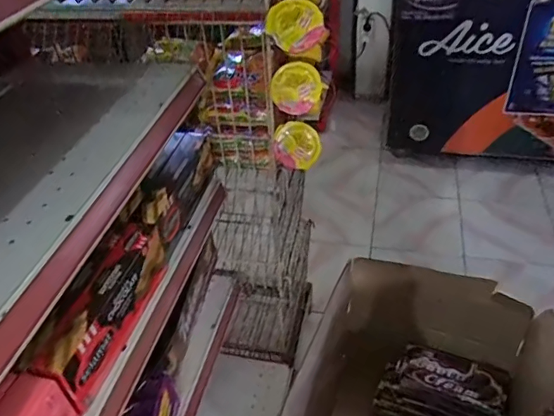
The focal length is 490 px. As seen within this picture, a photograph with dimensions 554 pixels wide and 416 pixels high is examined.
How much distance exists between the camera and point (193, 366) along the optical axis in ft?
2.638

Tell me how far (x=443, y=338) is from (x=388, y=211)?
29.34 inches

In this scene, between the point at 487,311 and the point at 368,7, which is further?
the point at 368,7

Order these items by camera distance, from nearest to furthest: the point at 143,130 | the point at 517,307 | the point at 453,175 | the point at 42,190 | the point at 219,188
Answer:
the point at 42,190, the point at 143,130, the point at 219,188, the point at 517,307, the point at 453,175

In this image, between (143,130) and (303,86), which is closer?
(143,130)

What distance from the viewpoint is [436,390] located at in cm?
103.7

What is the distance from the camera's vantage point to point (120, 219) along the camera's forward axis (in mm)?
623

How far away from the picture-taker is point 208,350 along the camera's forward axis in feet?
2.789

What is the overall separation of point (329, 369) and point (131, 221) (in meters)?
0.769

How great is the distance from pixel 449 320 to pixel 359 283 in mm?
208

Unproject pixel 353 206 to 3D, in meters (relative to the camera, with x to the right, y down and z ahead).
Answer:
(0.264, -0.006, 1.684)

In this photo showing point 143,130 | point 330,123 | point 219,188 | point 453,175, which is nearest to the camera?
point 143,130

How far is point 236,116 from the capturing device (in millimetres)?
805

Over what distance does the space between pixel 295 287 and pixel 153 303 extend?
0.723 metres

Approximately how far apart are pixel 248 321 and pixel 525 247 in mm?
932

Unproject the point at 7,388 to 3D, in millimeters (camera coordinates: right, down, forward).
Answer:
(-244, 162, 443)

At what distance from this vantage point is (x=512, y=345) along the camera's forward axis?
1.028 metres

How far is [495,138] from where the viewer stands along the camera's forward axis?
1720 mm

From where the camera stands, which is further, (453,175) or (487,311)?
(453,175)

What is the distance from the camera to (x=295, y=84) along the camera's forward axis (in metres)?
0.700

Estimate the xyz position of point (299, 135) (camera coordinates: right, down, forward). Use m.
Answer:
(0.035, -0.114, 0.770)

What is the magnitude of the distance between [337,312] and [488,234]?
705 millimetres

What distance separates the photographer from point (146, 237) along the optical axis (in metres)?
0.595
